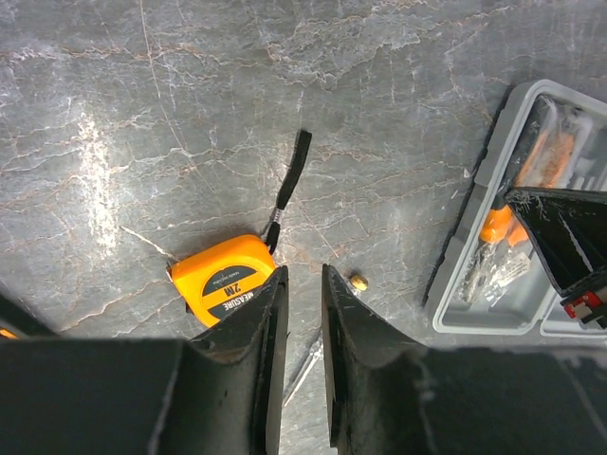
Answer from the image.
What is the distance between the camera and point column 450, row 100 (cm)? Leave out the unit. 25.4
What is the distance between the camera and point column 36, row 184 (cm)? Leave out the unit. 19.5
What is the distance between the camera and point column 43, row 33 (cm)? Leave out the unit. 17.3
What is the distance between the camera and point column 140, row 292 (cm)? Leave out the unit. 23.5
